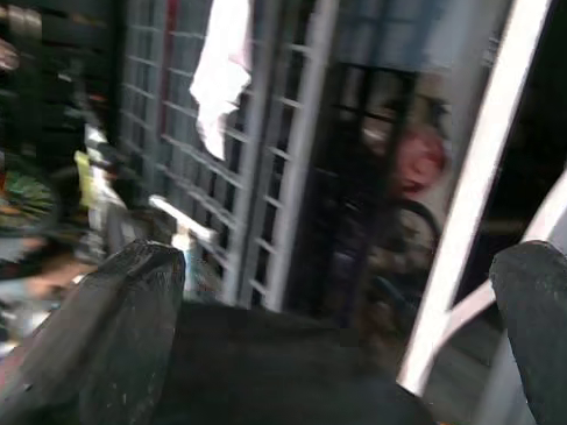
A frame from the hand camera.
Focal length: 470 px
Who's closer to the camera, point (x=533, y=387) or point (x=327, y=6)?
Point (x=533, y=387)
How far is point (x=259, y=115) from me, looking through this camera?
120.1cm
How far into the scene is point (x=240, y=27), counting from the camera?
114.5cm
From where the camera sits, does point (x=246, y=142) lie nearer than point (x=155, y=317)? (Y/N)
N
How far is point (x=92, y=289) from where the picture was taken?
7.3cm
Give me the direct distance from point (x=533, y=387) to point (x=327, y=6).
107.4cm
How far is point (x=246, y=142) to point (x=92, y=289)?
120.4cm
